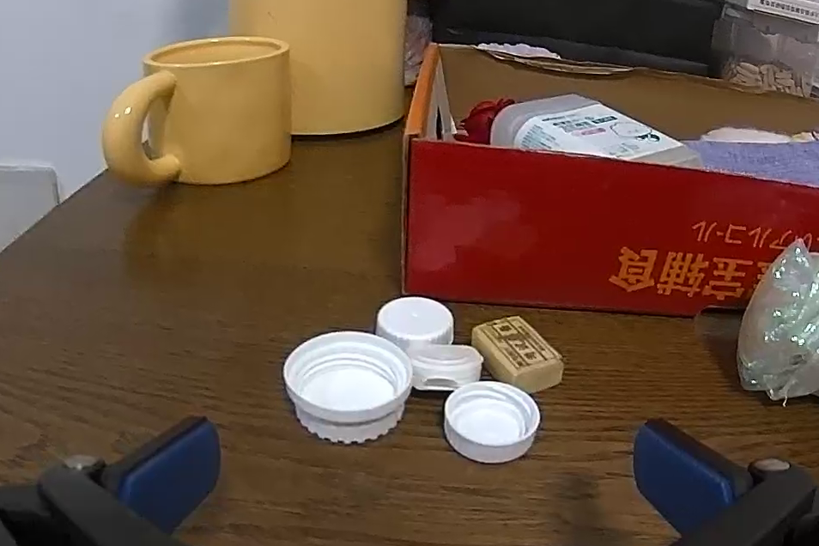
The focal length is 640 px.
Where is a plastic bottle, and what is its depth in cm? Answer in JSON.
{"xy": [587, 131], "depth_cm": 26.9}
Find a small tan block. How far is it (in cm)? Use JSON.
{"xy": [518, 354], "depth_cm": 22.1}
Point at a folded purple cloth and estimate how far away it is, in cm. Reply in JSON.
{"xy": [806, 161], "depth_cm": 32.2}
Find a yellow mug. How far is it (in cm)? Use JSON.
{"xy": [222, 108], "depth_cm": 34.7}
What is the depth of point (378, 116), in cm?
46.3
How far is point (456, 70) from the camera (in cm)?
43.2
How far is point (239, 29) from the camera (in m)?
0.424
